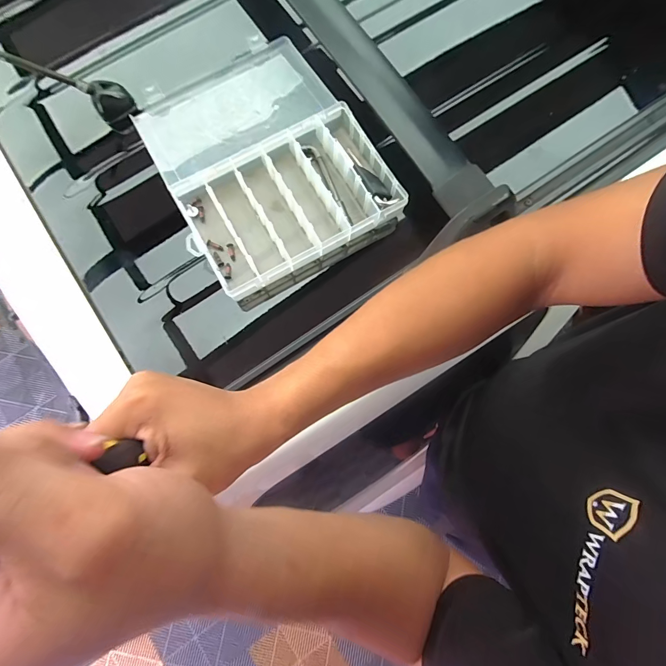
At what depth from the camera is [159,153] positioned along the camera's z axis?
52.6cm

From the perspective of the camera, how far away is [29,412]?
2089mm

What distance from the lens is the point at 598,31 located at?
1.119 m

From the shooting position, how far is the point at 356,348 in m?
0.256

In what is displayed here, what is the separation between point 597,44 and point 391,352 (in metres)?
0.688

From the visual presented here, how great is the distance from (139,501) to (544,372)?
13.62 inches

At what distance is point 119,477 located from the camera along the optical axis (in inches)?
4.42

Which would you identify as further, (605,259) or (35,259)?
(35,259)

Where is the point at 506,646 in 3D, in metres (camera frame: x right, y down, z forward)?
(0.107, 0.195, 0.211)

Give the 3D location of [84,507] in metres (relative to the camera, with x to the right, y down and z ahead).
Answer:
(-0.070, 0.049, 0.096)

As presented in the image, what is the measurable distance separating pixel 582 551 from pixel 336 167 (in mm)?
515

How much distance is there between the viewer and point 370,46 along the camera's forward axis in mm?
535

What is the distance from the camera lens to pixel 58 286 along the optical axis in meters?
0.547

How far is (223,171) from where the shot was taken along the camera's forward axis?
0.501 meters

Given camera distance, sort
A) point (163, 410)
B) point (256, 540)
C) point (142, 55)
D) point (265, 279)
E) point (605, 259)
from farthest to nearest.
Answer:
1. point (142, 55)
2. point (265, 279)
3. point (605, 259)
4. point (163, 410)
5. point (256, 540)

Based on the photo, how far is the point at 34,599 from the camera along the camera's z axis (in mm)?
90

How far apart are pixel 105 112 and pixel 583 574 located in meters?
0.764

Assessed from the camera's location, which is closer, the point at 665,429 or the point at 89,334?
the point at 665,429

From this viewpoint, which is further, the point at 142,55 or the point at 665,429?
the point at 142,55

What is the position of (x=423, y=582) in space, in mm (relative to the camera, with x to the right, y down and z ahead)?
(65, 181, 247)

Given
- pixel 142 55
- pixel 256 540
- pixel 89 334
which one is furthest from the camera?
pixel 142 55

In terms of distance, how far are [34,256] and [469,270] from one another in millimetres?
632

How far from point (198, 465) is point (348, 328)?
136mm
